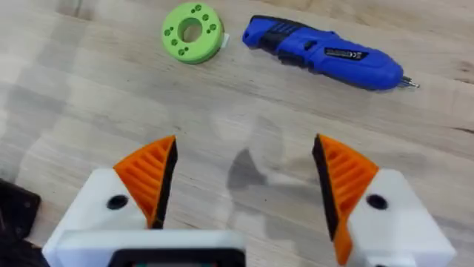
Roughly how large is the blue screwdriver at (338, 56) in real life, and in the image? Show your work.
Real size ~ 22.1 cm
Edge pixels: (247, 28), (411, 79)
Size in the image = sqrt((411 - 247)**2 + (79 - 28)**2) = 172 px
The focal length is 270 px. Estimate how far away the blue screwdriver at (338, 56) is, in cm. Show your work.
Depth = focal length * real size / size in the image = 270 * 22.1 / 172 = 34.7 cm
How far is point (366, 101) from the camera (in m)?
0.360
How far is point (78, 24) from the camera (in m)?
0.443
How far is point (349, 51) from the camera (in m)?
0.328
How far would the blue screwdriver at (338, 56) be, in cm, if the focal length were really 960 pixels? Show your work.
Depth = focal length * real size / size in the image = 960 * 22.1 / 172 = 123.3 cm
